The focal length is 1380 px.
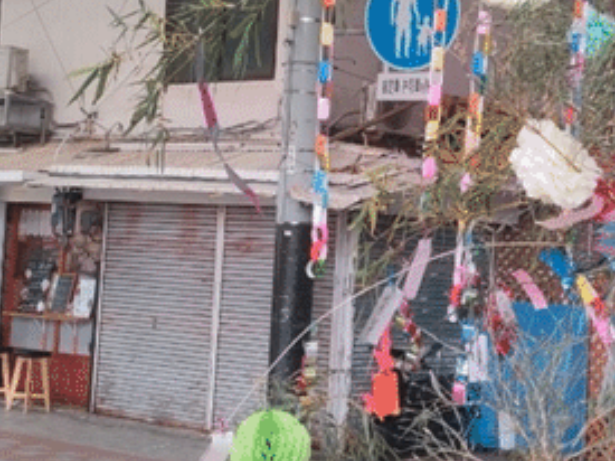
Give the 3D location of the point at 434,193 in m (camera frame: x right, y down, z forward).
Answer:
(0.35, -0.10, 3.77)

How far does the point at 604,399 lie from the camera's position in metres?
3.48

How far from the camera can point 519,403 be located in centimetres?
370

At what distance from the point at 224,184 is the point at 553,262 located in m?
8.72

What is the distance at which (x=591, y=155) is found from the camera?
3438 mm

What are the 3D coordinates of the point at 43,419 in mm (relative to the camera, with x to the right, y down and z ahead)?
(-2645, 1906, 14303)

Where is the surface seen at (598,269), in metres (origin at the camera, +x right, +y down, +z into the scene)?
(0.79, 0.11, 3.70)

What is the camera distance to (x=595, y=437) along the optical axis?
3645mm

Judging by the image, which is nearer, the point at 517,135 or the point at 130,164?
the point at 517,135

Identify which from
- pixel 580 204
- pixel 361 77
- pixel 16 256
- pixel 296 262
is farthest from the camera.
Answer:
pixel 16 256

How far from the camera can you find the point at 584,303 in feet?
11.6

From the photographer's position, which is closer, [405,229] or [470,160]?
[470,160]

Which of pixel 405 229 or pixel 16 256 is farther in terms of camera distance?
pixel 16 256

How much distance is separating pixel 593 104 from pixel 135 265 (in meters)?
11.3

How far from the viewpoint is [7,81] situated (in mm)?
15104

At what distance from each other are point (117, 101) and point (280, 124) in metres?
3.47

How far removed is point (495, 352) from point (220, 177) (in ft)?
28.1

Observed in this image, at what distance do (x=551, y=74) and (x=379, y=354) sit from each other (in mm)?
907

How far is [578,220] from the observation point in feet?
11.0

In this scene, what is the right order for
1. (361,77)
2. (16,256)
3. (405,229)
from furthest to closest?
(16,256)
(361,77)
(405,229)

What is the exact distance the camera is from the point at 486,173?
3.70m

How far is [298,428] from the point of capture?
11.9 feet

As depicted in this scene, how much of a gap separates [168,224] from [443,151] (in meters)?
10.6
